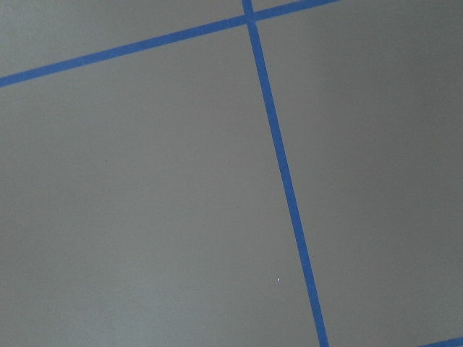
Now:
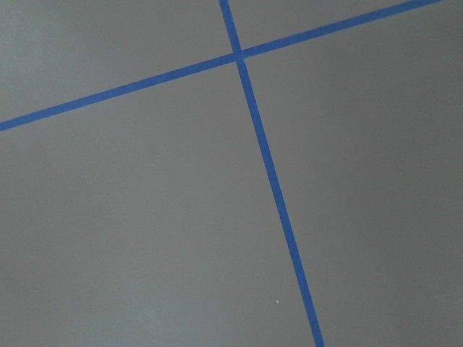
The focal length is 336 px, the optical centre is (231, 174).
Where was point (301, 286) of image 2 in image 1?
[303, 262]
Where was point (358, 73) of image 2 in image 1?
[375, 43]
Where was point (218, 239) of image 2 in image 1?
[220, 211]
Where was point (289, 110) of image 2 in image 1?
[301, 79]
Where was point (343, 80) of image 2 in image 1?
[359, 50]
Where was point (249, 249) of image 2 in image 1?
[252, 222]
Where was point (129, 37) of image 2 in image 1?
out of view
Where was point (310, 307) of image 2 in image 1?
[312, 284]
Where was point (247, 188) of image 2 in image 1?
[253, 159]
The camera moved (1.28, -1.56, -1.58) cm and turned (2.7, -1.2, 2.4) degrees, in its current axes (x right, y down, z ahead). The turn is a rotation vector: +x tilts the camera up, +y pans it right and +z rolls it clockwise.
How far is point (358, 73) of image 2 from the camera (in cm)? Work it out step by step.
Same point in image 1: (375, 43)
Lens distortion: small
Without the rotation = (375, 43) rotated by (-2.7, 1.2, -2.4) degrees = (376, 54)
Disparity in y = 54 - 73 = -19 px
Pixels from centre = 54 - 174 = -120 px
Depth = (focal length * move down - pixels from centre * move ahead) / disparity = (336 * (-1.56) - (-120) * (-1.58)) / (-19) = (-524.16 - 189.6) / (-19) = -713.76 / (-19) = 37.6 cm
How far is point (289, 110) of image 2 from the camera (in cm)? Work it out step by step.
Same point in image 1: (301, 79)
Lens distortion: small
Without the rotation = (301, 79) rotated by (-2.7, 1.2, -2.4) degrees = (304, 93)
Disparity in y = 93 - 110 = -17 px
Pixels from centre = 93 - 174 = -81 px
Depth = (focal length * move down - pixels from centre * move ahead) / disparity = (336 * (-1.56) - (-81) * (-1.58)) / (-17) = (-524.16 - 127.98) / (-17) = -652.14 / (-17) = 38.4 cm
